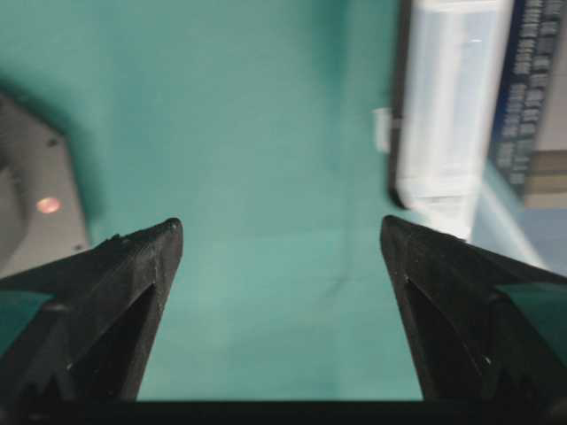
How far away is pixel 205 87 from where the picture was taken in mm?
356

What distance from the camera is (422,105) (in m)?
0.210

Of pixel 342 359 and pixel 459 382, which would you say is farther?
pixel 342 359

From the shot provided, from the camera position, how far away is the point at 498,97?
0.283 meters

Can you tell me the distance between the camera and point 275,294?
1.455ft

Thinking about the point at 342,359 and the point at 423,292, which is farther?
the point at 342,359

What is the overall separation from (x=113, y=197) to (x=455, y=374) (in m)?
0.314

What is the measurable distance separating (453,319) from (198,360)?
0.396 meters

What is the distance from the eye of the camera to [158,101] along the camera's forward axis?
0.360 m

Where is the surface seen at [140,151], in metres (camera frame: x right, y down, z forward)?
(-0.090, -0.038, 0.378)

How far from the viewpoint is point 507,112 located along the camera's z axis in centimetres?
28.0

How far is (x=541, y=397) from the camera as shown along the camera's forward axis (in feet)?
0.275

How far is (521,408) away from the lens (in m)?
0.084

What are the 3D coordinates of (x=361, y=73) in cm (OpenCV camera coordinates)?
(5.4, -8.5, 35.5)

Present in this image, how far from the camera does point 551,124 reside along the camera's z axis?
10.20 inches

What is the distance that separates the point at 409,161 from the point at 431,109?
2.5 cm

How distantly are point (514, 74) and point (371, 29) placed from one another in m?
0.101

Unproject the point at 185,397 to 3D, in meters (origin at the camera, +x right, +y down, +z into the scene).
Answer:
(-0.078, 0.168, 0.498)

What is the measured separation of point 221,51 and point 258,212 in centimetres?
11.8

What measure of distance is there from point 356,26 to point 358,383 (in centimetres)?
30.9

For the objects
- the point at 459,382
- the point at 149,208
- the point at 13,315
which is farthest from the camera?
the point at 149,208

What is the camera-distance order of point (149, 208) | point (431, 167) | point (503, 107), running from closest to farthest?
point (431, 167) < point (503, 107) < point (149, 208)
